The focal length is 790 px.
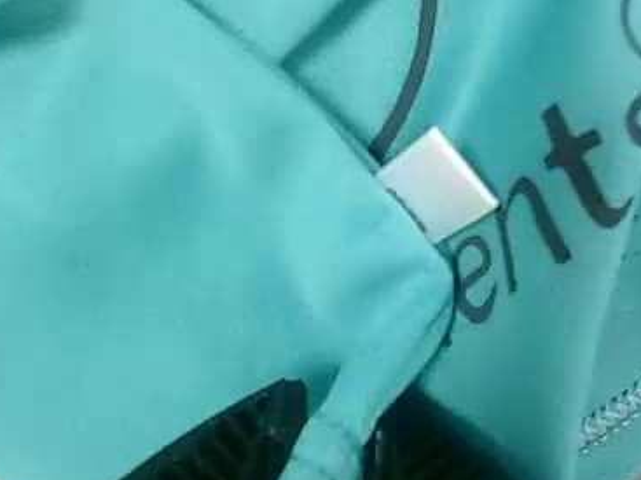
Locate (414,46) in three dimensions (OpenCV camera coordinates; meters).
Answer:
(0.014, -0.030, 0.122)

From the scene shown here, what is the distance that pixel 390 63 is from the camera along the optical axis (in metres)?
0.12

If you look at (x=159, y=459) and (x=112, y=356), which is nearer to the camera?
(x=159, y=459)

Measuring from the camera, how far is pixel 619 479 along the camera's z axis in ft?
0.50

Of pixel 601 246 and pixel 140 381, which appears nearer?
pixel 601 246

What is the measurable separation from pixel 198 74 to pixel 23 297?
4.5cm

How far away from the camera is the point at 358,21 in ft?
0.40

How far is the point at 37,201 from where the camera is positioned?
12.3cm

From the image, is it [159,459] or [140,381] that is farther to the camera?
[140,381]

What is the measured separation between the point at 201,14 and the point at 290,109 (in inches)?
0.71

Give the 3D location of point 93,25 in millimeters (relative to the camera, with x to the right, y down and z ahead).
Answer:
(-32, -30, 116)

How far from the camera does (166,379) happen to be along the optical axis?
0.13m

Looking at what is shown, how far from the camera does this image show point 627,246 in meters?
0.14

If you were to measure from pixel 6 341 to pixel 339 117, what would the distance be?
63mm

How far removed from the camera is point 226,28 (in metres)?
0.12

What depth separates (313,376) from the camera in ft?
0.43

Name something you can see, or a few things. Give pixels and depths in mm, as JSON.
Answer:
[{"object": "small white tag", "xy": [437, 180], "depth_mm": 121}]

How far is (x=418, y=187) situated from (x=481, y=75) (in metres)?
0.02
